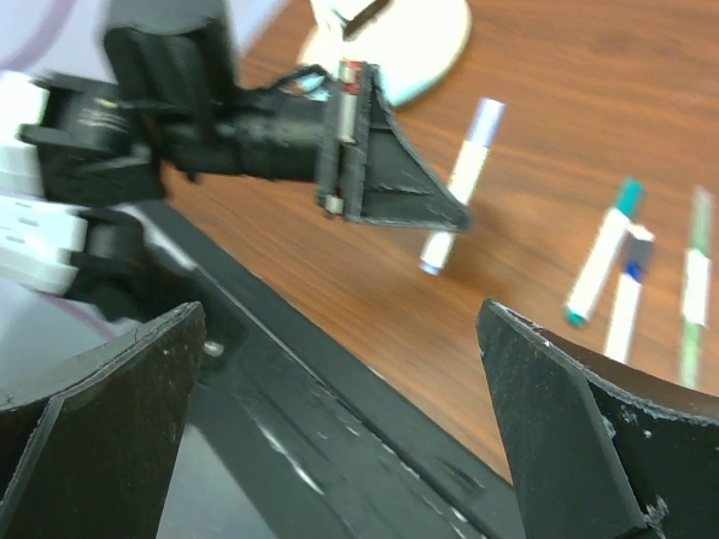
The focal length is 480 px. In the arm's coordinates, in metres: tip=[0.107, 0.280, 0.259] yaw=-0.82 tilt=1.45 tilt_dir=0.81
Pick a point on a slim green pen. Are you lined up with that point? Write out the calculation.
Slim green pen: pixel (699, 262)
Spot straight below the gripper: (496, 443)
Offset right in the picture ≈ 0.156 m
Offset up in the picture ≈ 0.102 m
Picture right, in the arm's axes = (cos(yaw), sin(yaw)) = (cos(-0.82), sin(-0.82)) = (0.682, -0.731)
Picture up, in the arm's axes = (-sin(yaw), cos(yaw)) = (0.731, 0.682)
Move = offset right × picture right + offset up × picture up = 0.156 × (0.682, -0.731) + 0.102 × (0.731, 0.682) = (0.181, -0.044) m
Target = tip + move = (0.107, 0.280) + (0.181, -0.044) = (0.288, 0.236) m
Length of the move = √(0.181² + (-0.044)²) = 0.186 m
Lined up (within 0.02 m)? 0.186 ≥ 0.02, so no
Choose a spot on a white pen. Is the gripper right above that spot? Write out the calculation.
White pen: pixel (468, 168)
Spot straight below the gripper: (496, 443)
Offset right in the picture ≈ 0.030 m (as if seen from straight overhead; perspective puts the point's pixel left of the landing spot)
Offset up in the picture ≈ 0.154 m
Picture right, in the arm's axes = (cos(yaw), sin(yaw)) = (cos(-0.82), sin(-0.82)) = (0.682, -0.731)
Picture up, in the arm's axes = (-sin(yaw), cos(yaw)) = (0.731, 0.682)
Move = offset right × picture right + offset up × picture up = 0.030 × (0.682, -0.731) + 0.154 × (0.731, 0.682) = (0.133, 0.083) m
Target = tip + move = (0.107, 0.280) + (0.133, 0.083) = (0.240, 0.363) m
Length of the move = √(0.133² + 0.083²) = 0.157 m
Lined up (within 0.02 m)? 0.157 ≥ 0.02, so no
